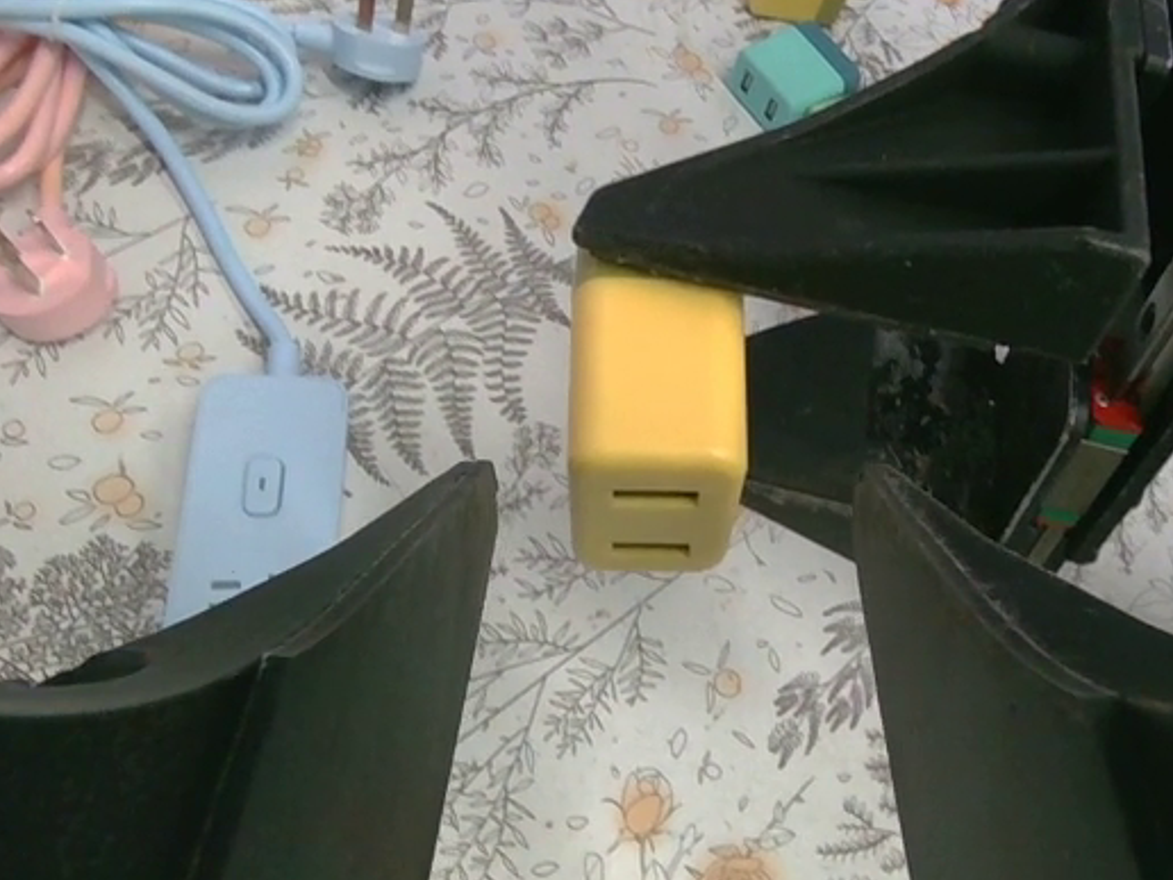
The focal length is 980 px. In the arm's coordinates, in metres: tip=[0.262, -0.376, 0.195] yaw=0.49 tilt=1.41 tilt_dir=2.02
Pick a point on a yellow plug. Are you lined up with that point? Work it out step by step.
Yellow plug: at (655, 421)
Where the gripper would land if lowered straight down: (677, 486)
Error right in the picture ≈ -0.007 m
Error up in the picture ≈ 0.004 m
Picture right, in the arm's axes = (cos(yaw), sin(yaw)) = (cos(0.49), sin(0.49)) = (0.882, 0.471)
Picture up, in the arm's axes = (-sin(yaw), cos(yaw)) = (-0.471, 0.882)
Move = error right · picture right + error up · picture up = -0.007 · (0.882, 0.471) + 0.004 · (-0.471, 0.882) = (-0.008, 0.000) m
Goal = tip + move = (0.262, -0.376) + (-0.008, 0.000) = (0.254, -0.376) m
Length of the move = √((-0.008)² + 0.000²) = 0.008 m
Lined up (within 0.02 m)? 0.008 < 0.02, so yes
